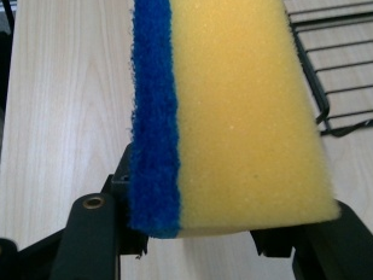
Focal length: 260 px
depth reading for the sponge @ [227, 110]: 6 cm.
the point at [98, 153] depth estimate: 19 cm.
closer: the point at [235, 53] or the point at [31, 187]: The point at [235, 53].
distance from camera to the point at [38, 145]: 19 cm.
